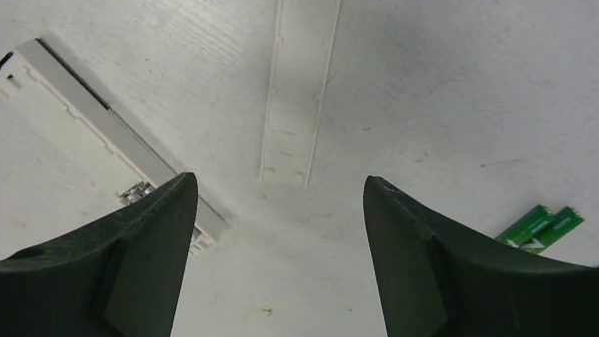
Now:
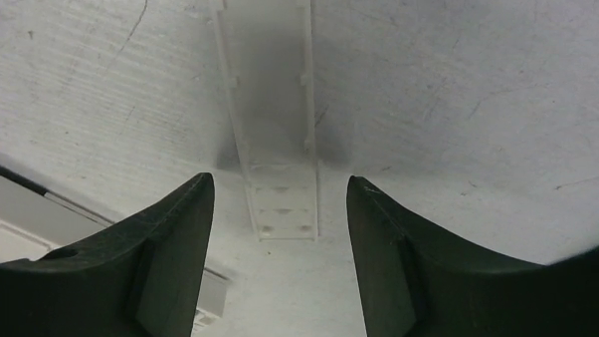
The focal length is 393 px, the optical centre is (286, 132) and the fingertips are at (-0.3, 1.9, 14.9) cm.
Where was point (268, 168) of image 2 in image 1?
[285, 114]
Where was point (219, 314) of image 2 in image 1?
[214, 244]
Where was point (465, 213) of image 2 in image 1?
[418, 179]
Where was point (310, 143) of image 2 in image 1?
[319, 98]
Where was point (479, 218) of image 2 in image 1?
[427, 186]
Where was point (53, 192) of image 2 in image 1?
[113, 110]
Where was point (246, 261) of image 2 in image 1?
[244, 203]
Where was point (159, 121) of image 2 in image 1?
[218, 62]
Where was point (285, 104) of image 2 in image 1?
[309, 63]
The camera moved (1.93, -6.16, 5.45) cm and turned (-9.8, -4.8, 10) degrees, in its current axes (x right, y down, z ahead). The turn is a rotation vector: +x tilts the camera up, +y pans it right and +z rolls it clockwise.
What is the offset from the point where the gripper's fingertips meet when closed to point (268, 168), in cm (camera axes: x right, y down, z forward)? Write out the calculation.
Same point in image 1: (285, 114)
Lens distortion: small
Corrected for the turn = (285, 114) rotated by (9.8, 4.8, -10) degrees = (309, 43)
Disparity in y = 43 - 168 = -125 px
Pixels from centre = 43 - 132 = -89 px
Depth = (focal length * move down - pixels from centre * move ahead) / disparity = (393 * (-6.16) - (-89) * 5.45) / (-125) = (-2420.88 - (-485.05)) / (-125) = -1935.83 / (-125) = 15.5 cm
Right of the camera = (x - centre x) * depth / focal length = (268 - 286) * 15.5 / 393 = -0.7 cm
Down from the camera = (y - centre y) * depth / focal length = (168 - 132) * 15.5 / 393 = 1.4 cm
From the fingertips = (right, down, depth) - fingertips = (-0.7, 1.4, 15.5) - (-0.3, 1.9, 14.9) = (-0.4, -0.5, 0.6) cm
Between the fingers? maybe
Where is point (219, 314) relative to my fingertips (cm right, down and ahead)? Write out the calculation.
Same point in image 1: (214, 244)
Lens distortion: small
Corrected for the turn = (214, 244) rotated by (9.8, 4.8, -10) degrees = (263, 181)
Disparity in y = 181 - 314 = -133 px
Pixels from centre = 181 - 132 = 49 px
Depth = (focal length * move down - pixels from centre * move ahead) / disparity = (393 * (-6.16) - 49 * 5.45) / (-133) = (-2420.88 - 267.05) / (-133) = -2687.93 / (-133) = 20.2 cm
Right of the camera = (x - centre x) * depth / focal length = (219 - 286) * 20.2 / 393 = -3.4 cm
Down from the camera = (y - centre y) * depth / focal length = (314 - 132) * 20.2 / 393 = 9.4 cm
From the fingertips = (right, down, depth) - fingertips = (-3.4, 9.4, 20.2) - (-0.3, 1.9, 14.9) = (-3.1, 7.5, 5.3) cm
Between the fingers? no
